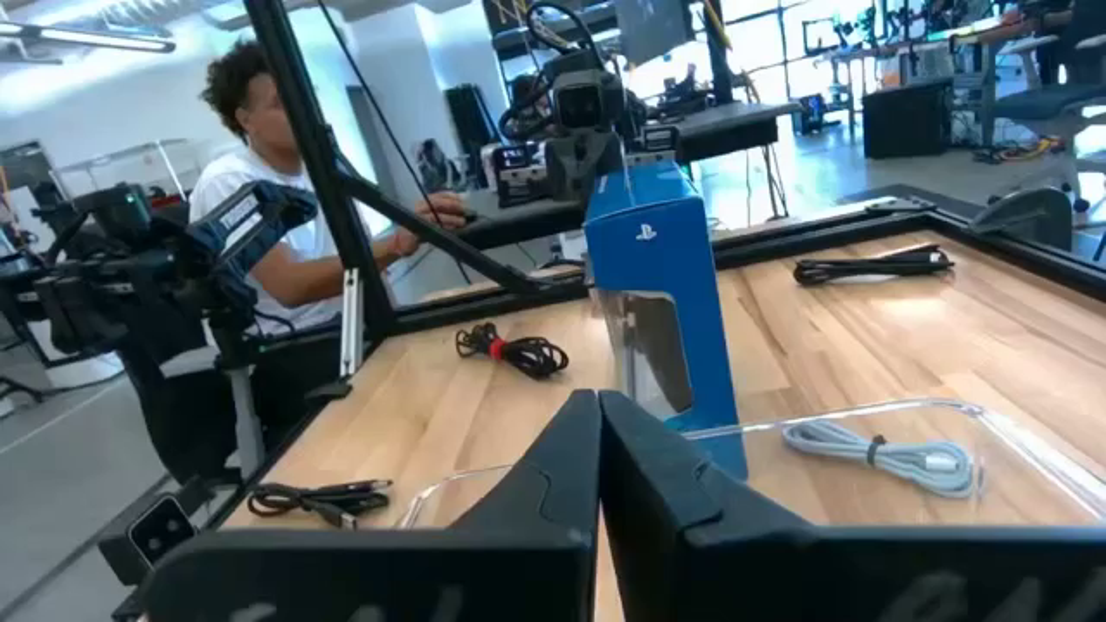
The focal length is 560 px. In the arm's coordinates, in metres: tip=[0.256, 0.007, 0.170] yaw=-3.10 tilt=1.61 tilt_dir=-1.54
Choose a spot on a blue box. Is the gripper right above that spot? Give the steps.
Blue box: pixel (647, 230)
Going straight down, the gripper lands: below the picture
Gap right in the picture: about 0.039 m
Gap up in the picture: about 0.203 m
Picture right, in the arm's axes = (cos(yaw), sin(yaw)) = (cos(-3.10), sin(-3.10)) = (-0.999, -0.042)
Picture up, in the arm's axes = (-sin(yaw), cos(yaw)) = (0.042, -0.999)
Move = gap right * picture right + gap up * picture up = 0.039 * (-0.999, -0.042) + 0.203 * (0.042, -0.999) = (-0.030, -0.204) m
Target = tip + move = (0.256, 0.007) + (-0.030, -0.204) = (0.226, -0.197) m
Length of the move = sqrt((-0.030)^2 + (-0.204)^2) = 0.206 m
Lined up (within 0.02 m)? 0.206 >= 0.02, so no
